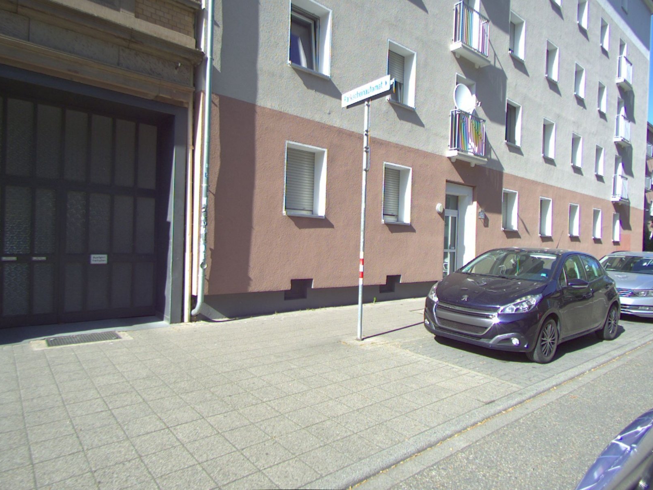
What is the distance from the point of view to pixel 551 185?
625 inches

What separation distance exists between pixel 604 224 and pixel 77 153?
21733 millimetres

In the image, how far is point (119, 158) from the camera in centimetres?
662

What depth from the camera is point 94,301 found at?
6446mm

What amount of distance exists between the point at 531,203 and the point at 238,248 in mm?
11789

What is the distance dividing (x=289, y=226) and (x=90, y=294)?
3659 mm

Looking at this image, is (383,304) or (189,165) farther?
(383,304)

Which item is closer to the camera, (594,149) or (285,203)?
(285,203)

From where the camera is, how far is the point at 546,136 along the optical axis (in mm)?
16211

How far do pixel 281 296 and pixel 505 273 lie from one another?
4.03 metres

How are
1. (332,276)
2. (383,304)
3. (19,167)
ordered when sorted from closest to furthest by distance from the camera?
(19,167) < (332,276) < (383,304)

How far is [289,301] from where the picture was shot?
8171 mm

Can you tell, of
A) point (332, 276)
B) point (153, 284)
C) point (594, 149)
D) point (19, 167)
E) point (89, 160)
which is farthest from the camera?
point (594, 149)

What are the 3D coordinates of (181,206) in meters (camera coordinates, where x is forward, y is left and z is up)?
(6.62, 2.43, 0.62)

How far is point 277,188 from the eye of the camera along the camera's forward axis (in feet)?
25.1

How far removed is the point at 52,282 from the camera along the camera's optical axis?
606 cm

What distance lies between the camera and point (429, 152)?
10834 mm

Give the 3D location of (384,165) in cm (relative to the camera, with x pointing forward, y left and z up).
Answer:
(962, -135, 180)

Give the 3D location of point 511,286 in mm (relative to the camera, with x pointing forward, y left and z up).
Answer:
(5635, -2476, -528)

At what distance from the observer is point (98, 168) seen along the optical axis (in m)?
6.42

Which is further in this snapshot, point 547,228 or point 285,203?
point 547,228

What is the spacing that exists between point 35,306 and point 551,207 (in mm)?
16783

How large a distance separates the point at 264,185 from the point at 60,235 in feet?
11.3
